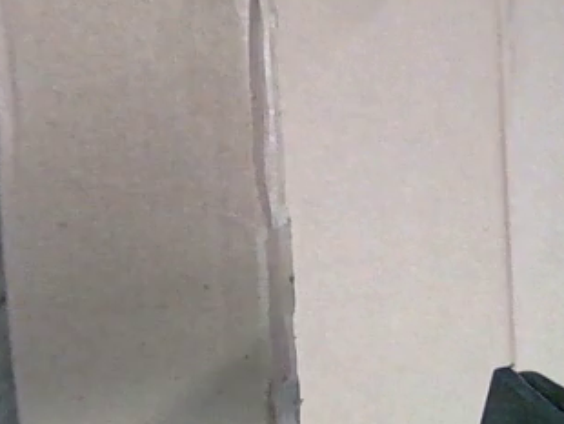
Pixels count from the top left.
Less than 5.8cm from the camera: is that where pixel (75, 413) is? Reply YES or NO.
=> NO
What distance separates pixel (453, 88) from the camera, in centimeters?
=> 27.2
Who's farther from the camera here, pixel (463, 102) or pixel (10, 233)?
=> pixel (463, 102)
